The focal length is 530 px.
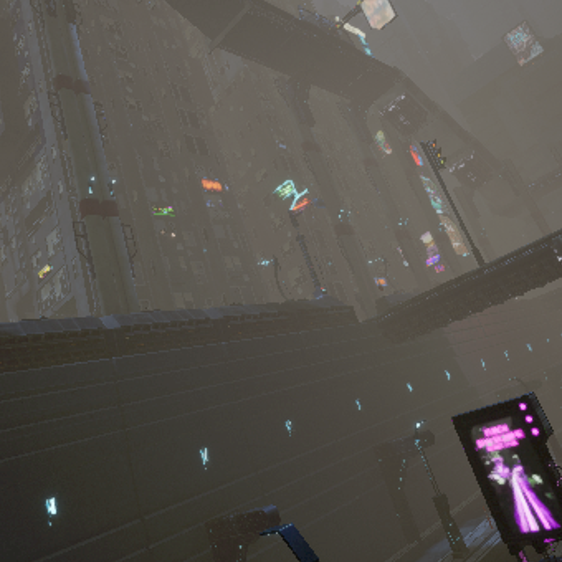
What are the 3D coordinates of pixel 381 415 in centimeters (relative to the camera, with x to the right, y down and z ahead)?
(591, 782, 3314)

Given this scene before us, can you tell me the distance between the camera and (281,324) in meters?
30.6

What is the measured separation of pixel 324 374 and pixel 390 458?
5581 mm

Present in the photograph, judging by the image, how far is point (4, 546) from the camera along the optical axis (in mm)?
17134

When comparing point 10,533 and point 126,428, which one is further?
point 126,428

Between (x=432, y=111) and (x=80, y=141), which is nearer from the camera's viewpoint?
(x=80, y=141)

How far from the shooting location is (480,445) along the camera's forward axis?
15.1 metres

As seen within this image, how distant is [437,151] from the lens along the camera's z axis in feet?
120

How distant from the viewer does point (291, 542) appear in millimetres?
9584

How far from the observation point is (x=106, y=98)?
140 feet

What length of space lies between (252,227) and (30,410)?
39.0m

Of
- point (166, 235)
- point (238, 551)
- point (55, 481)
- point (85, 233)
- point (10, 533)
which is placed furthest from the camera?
point (166, 235)

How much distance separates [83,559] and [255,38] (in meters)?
39.9

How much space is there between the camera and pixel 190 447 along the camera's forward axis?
23.1m

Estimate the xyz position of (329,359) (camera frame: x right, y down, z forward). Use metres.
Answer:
(2.78, 4.38, 31.92)

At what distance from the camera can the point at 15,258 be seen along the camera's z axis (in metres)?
40.8

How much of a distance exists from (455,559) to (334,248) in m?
37.0

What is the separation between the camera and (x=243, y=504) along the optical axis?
23643mm

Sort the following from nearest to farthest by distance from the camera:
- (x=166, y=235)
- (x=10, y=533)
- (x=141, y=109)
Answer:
(x=10, y=533) → (x=166, y=235) → (x=141, y=109)

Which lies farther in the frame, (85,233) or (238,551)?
(85,233)

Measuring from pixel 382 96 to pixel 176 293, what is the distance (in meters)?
37.7

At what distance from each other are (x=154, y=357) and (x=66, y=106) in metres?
17.6

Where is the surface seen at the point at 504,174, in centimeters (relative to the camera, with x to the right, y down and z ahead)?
(2971, -1460, 7028)
